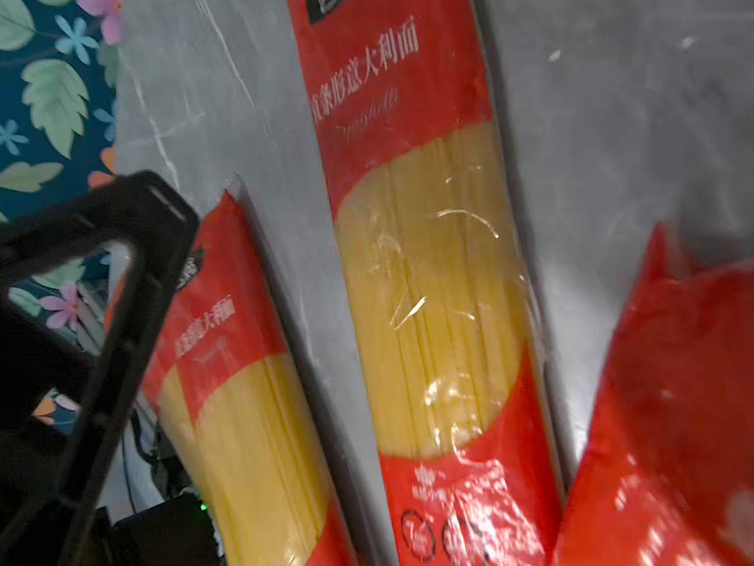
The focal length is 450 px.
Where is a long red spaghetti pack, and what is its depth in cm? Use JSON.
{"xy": [383, 15], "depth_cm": 16.8}
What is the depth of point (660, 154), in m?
0.140
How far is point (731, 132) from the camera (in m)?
0.128
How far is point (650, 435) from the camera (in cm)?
11.5
